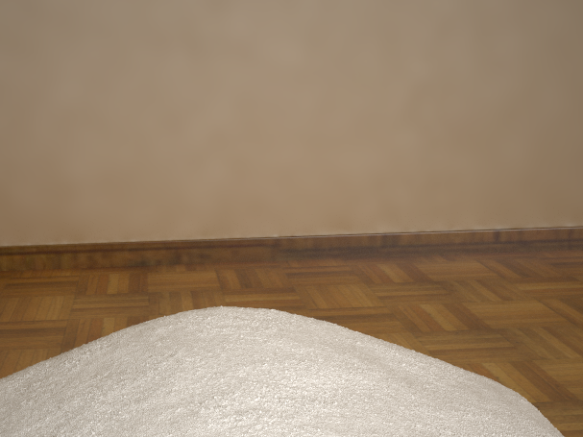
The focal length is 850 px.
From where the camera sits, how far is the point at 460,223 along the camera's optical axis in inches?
140

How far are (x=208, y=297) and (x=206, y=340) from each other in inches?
75.1

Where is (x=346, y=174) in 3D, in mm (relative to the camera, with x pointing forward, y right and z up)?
(3431, 218, 179)

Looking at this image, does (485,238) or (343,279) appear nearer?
(343,279)

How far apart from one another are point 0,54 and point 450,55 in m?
1.76

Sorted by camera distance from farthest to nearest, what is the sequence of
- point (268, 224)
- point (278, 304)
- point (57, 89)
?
point (268, 224), point (57, 89), point (278, 304)

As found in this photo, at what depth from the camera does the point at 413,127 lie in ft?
11.3

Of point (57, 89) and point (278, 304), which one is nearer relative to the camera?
point (278, 304)

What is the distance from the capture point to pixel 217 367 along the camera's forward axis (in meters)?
0.98

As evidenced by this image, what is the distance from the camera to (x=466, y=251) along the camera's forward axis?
3582mm

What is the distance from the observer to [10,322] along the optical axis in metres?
2.67

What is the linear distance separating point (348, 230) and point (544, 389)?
136 cm

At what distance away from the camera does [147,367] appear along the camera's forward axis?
1.01 metres

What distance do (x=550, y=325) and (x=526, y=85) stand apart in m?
1.16

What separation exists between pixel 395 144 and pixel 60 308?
57.8 inches

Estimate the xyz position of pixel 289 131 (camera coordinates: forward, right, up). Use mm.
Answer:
(3355, -8, 346)

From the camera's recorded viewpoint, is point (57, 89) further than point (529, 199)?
No

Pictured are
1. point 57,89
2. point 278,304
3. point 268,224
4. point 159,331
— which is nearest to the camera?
point 159,331

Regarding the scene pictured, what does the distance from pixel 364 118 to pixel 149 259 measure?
102 centimetres

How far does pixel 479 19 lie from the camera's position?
340 centimetres

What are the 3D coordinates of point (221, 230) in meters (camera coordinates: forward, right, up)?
(3.39, -0.28, -0.05)

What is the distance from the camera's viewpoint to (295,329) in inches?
44.7

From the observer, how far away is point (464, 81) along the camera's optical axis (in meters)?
3.44
